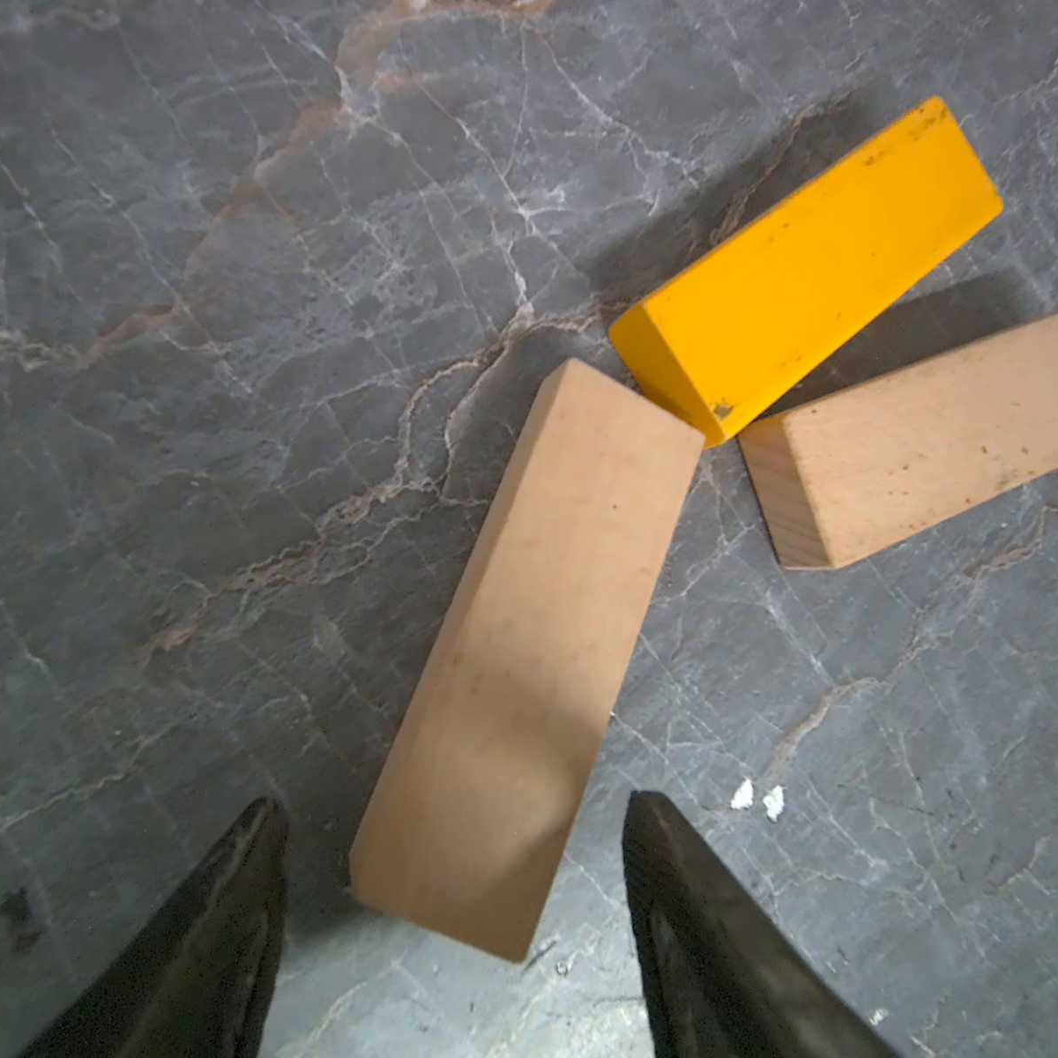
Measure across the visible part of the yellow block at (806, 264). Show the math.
Actual span ~ 2.9 cm
Endpoints: (769, 212), (855, 333)
Span in the image = sqrt((855 - 769)**2 + (333 - 212)**2) = 148 px
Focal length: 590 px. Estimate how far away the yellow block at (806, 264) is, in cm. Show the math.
Depth = focal length * actual span / span in the image = 590 * 2.9 / 148 = 11.6 cm
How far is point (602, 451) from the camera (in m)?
0.10
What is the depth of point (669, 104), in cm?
13.0
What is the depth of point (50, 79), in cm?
10.3
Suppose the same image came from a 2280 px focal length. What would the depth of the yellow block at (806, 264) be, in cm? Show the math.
Depth = focal length * actual span / span in the image = 2280 * 2.9 / 148 = 44.7 cm
